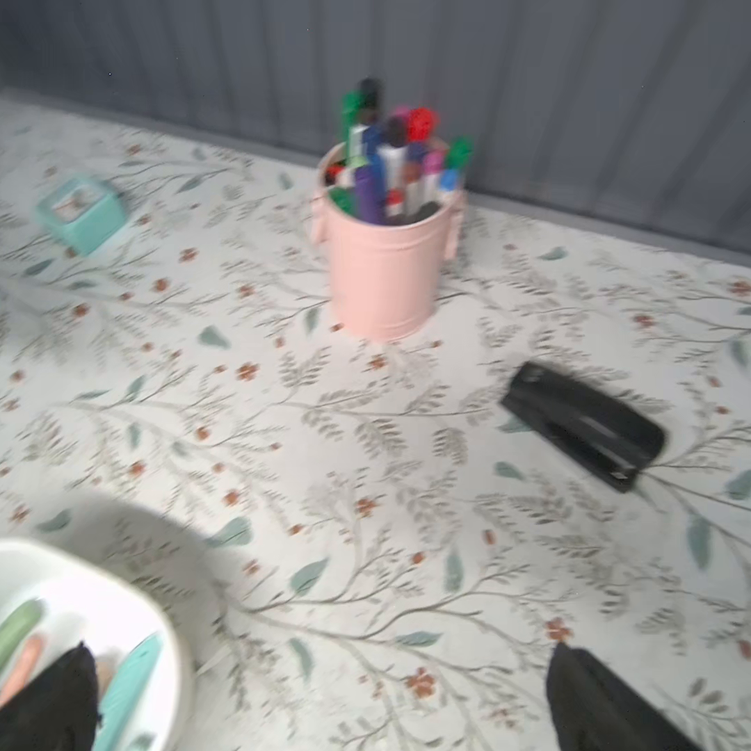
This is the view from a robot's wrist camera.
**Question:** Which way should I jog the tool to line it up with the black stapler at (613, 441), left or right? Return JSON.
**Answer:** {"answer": "right"}

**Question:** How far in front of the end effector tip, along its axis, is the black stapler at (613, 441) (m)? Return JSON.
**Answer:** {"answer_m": 0.211}

